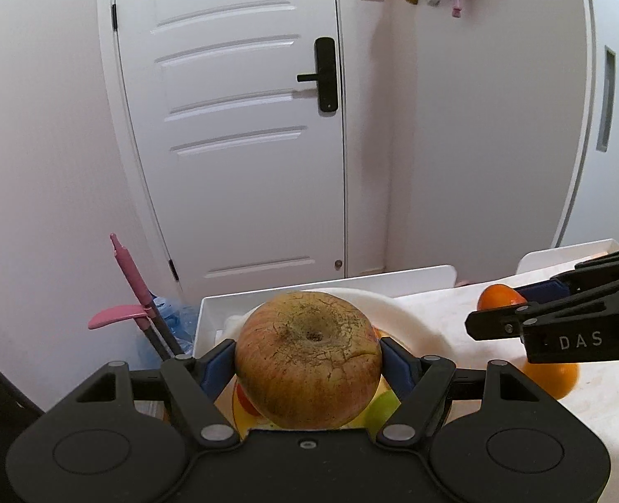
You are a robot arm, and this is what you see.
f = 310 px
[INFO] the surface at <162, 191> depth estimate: 43.0 inches.
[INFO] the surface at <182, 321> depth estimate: 31.5 inches.
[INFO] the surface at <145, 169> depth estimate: 40.6 inches.
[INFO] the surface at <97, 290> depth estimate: 29.9 inches.
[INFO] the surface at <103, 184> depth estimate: 33.2 inches.
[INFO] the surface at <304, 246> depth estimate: 52.3 inches.
